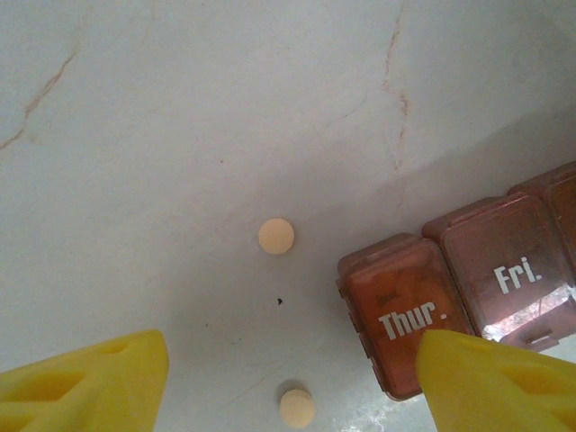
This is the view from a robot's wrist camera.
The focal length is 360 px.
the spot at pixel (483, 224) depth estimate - 9.3 cm
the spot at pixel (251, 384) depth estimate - 11.7 cm
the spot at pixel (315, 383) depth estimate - 11.6 cm
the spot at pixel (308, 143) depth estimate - 11.2 cm
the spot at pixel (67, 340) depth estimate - 11.9 cm
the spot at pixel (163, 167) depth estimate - 11.4 cm
